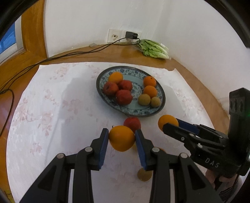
- How far does the small yellowish fruit at (144, 175) sit from the charger at (131, 35), in centimeters? Tell me briefly.
- ~59.6 cm
- the depth at the red apple at (132, 123), in centimeters? Tell me briefly.
- Roughly 15.7 cm.
- How far off is the blue-patterned plate at (98, 87) from the red apple at (132, 123), in centimeters? Tell me briefly.
- About 10.6 cm.
- closer to camera: the point at (88, 63) or the small yellowish fruit at (144, 175)? Tell me briefly.
- The small yellowish fruit at (144, 175) is closest.
- Compute the depth of the charger at (131, 35) in camera coordinates. (in centimeters) Tell me briefly.
- 42.8 cm or so.
- Looking at this photo, is the blue-patterned plate at (98, 87) or the point at (150, 81) farther from where the picture was taken? Tell me briefly.
- the point at (150, 81)
- I'd like the distance from the camera to the point at (184, 96). (in centimeters) Tell me briefly.
- I'd say 28.1 cm.
